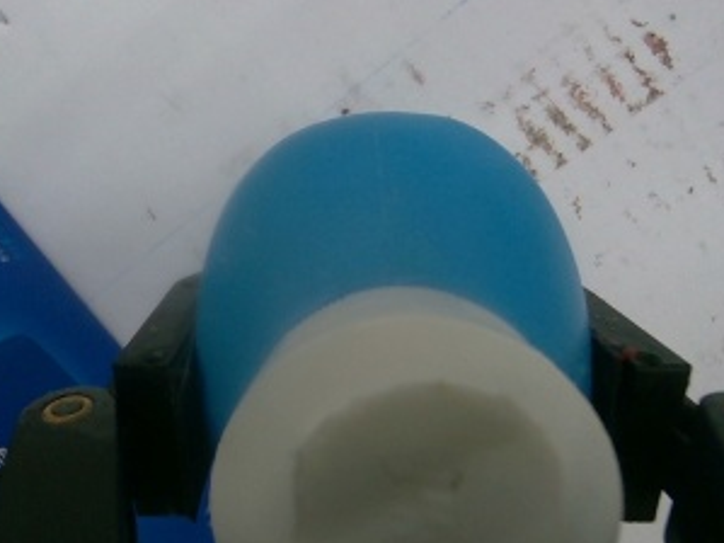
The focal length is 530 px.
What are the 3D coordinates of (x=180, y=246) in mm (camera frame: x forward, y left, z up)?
(223, 79, 11)

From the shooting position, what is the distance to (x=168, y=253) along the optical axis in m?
0.22

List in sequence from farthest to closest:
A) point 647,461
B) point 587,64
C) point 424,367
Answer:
point 587,64 → point 647,461 → point 424,367

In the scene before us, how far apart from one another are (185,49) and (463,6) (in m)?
0.11

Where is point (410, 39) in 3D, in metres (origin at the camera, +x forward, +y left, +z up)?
(0.212, -0.019, 0.093)

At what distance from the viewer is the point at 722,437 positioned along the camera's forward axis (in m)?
0.07

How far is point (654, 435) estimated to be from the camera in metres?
0.08

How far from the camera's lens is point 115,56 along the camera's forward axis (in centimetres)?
21.1

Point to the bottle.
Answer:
[391, 272]

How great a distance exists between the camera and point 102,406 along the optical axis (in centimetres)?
6.8

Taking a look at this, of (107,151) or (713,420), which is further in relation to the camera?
(107,151)

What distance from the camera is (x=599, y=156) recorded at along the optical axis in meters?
0.22

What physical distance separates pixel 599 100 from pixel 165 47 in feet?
0.58

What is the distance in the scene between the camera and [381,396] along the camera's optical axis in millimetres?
53

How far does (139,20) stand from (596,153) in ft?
0.64

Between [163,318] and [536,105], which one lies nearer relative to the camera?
[163,318]

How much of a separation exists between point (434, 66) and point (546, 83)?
0.147 ft

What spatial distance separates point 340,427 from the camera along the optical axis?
0.05m
